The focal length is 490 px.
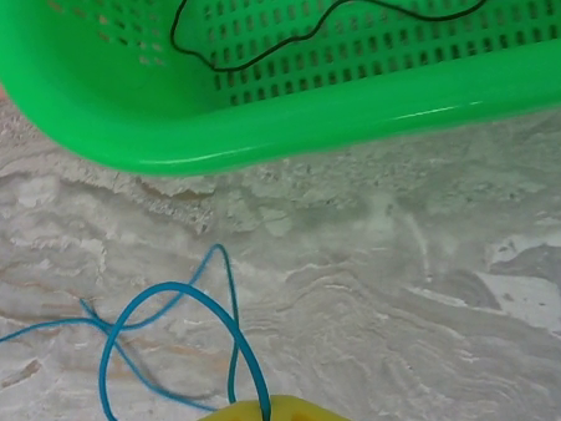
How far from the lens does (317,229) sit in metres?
0.219

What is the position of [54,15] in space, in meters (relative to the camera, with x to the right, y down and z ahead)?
(-0.073, -0.062, 0.156)

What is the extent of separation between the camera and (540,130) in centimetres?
21.0

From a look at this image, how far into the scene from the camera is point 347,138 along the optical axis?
0.128 metres

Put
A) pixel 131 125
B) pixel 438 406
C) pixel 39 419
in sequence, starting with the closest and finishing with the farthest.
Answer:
pixel 131 125, pixel 438 406, pixel 39 419

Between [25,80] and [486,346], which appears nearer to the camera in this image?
[25,80]

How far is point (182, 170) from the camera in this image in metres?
0.132

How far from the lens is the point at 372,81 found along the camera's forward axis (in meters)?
0.127

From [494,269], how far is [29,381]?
22.4cm

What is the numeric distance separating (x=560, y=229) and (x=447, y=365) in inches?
2.87

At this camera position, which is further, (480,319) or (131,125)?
(480,319)

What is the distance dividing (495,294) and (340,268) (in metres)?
0.065

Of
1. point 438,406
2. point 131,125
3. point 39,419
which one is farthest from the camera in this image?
point 39,419

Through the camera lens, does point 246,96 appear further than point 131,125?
Yes

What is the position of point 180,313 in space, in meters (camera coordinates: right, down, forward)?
(-0.047, 0.048, 0.223)

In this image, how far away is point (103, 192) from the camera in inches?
9.35

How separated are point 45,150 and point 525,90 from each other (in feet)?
0.719

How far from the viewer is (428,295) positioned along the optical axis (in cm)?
20.8

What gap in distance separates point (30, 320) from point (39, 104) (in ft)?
0.459

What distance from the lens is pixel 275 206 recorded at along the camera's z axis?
0.223m

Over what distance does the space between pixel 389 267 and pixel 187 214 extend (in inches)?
3.78

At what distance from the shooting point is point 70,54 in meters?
0.153

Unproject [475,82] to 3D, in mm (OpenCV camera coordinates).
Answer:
(47, -30, 120)
